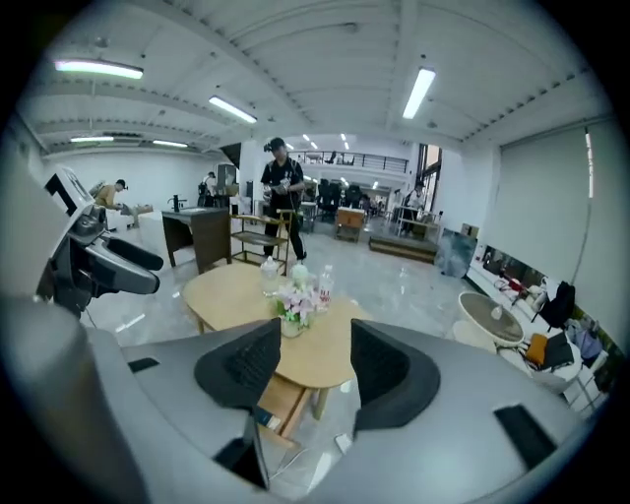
Where along the depth axis is the point at x=319, y=335, counting from the camera? Use a full sentence.
=> The photo places the point at x=319, y=335 at a depth of 0.54 m.
Where along the depth axis is the point at x=443, y=280, counting from the camera? Use a full sentence.
=> The photo places the point at x=443, y=280 at a depth of 2.02 m.
Where along the depth axis is the point at x=430, y=294, counting from the camera? Use a full sentence.
=> The photo places the point at x=430, y=294 at a depth of 1.61 m.
Where along the depth axis is the point at x=398, y=298, counting from the camera? Use a full sentence.
=> The photo places the point at x=398, y=298 at a depth of 1.53 m.
Where along the depth axis is the point at x=316, y=266, counting from the camera? Use a full sentence.
=> The photo places the point at x=316, y=266 at a depth of 2.15 m.
